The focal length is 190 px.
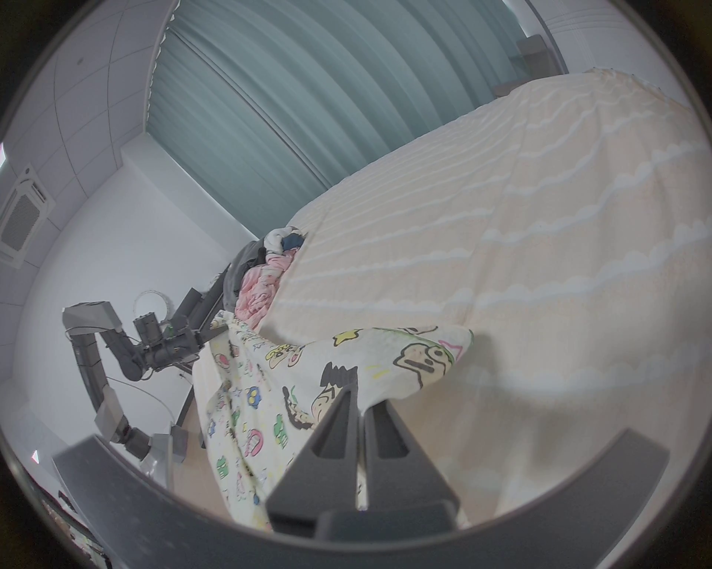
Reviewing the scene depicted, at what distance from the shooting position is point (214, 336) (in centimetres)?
39.7

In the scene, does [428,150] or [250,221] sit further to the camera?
[250,221]

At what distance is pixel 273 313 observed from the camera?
1.620ft

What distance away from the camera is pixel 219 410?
32.3cm

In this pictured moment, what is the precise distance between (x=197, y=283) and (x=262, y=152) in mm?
1827

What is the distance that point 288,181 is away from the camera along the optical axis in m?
1.607

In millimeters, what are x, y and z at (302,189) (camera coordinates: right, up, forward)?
(-495, 889, 1636)

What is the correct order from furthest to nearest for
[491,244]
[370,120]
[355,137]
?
[355,137] → [370,120] → [491,244]

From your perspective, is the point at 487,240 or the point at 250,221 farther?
the point at 250,221

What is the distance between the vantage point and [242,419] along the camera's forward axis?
0.277m

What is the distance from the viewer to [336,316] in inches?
12.17

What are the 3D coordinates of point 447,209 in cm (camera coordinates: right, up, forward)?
(15.3, 12.7, 29.1)

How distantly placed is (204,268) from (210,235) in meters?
0.441

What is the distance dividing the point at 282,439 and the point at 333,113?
62.45 inches

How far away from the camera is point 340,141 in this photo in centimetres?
118.1

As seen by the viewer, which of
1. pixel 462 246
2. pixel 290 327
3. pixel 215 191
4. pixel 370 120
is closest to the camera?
pixel 462 246

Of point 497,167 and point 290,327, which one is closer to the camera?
point 497,167

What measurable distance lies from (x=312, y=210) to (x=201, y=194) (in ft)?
7.066

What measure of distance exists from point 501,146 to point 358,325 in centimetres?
43.9

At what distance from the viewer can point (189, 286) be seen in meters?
1.996

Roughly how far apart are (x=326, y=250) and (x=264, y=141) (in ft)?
5.047

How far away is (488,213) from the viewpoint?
219 millimetres

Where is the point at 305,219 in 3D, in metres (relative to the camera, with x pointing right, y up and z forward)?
(-0.291, 0.378, 1.058)
